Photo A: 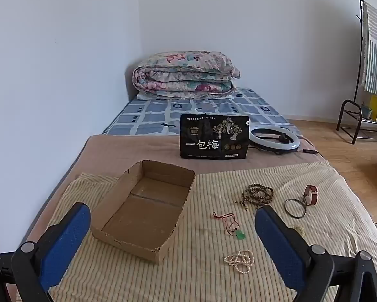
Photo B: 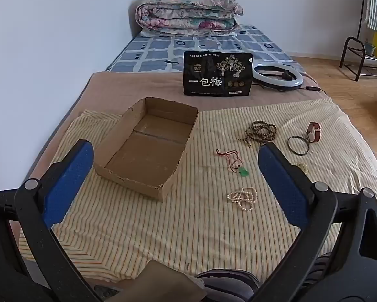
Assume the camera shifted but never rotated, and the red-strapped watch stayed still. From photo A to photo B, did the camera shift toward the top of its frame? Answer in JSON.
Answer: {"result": "no"}
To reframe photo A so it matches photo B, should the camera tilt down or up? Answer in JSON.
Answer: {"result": "down"}
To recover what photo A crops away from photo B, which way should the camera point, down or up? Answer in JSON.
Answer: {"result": "down"}
